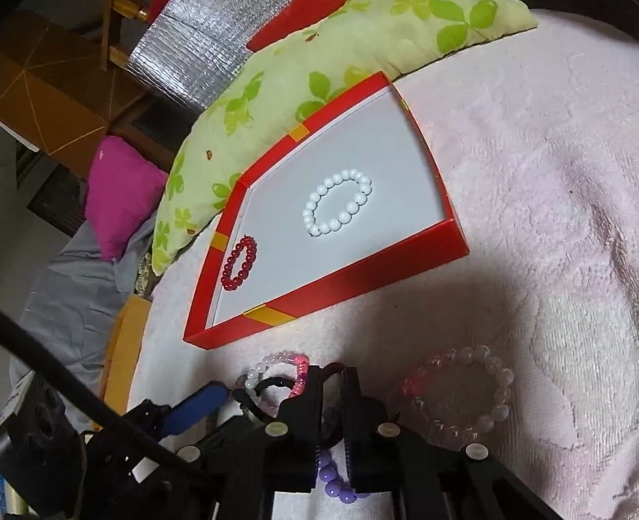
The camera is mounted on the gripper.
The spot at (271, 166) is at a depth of 15.8 in.
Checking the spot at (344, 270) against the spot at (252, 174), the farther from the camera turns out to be the spot at (252, 174).
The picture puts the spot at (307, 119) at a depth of 13.6 in.
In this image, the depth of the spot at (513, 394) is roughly 3.5 in.
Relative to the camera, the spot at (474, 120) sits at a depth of 7.4 in.
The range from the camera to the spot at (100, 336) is 26.0 in.
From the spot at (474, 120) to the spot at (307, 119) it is 8.7 in.
